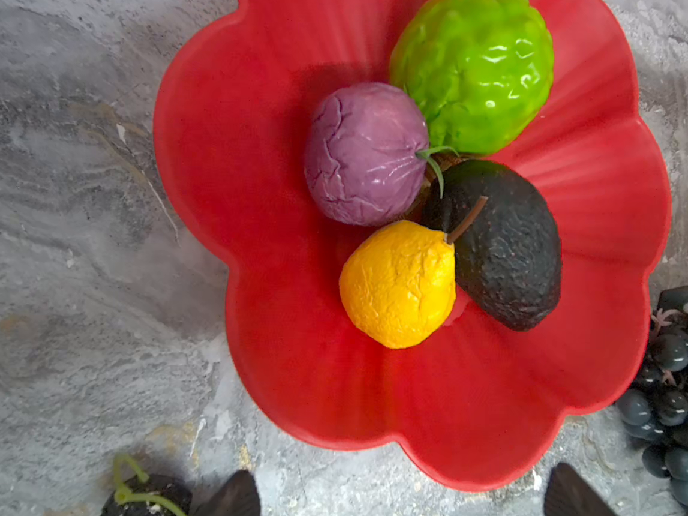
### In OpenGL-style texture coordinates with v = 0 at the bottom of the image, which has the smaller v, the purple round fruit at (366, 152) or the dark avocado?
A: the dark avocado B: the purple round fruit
A

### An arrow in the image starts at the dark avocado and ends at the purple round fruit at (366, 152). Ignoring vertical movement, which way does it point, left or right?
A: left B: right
A

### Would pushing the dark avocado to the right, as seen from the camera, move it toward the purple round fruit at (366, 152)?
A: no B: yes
A

